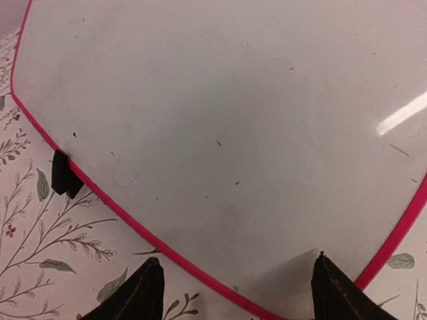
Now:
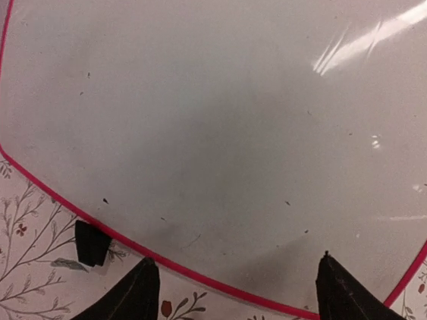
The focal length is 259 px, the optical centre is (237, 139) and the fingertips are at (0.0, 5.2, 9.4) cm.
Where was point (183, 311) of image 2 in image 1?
[175, 313]
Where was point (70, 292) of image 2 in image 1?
[60, 295]
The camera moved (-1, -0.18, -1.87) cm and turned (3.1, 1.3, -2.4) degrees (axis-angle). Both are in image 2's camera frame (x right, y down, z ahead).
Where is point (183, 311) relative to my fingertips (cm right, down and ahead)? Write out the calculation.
Match in image 1: (175, 313)
Lens distortion: too large to triangulate
Depth by eye ≈ 14.0 cm
Right of the camera ≈ -3.5 cm
Down from the camera ≈ 11.1 cm
Offset = (right, down, depth) - fingertips = (-3.5, 11.1, 14.0) - (0.0, 5.2, 9.4) = (-3.5, 5.9, 4.6) cm
Between the fingers? no
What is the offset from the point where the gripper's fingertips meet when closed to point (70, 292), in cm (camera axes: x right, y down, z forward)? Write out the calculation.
Match in image 1: (60, 295)
Lens distortion: too large to triangulate
Depth by eye ≈ 13.7 cm
Right of the camera ≈ -12.0 cm
Down from the camera ≈ 11.0 cm
Offset = (right, down, depth) - fingertips = (-12.0, 11.0, 13.7) - (0.0, 5.2, 9.4) = (-12.0, 5.8, 4.3) cm
Between the fingers? no
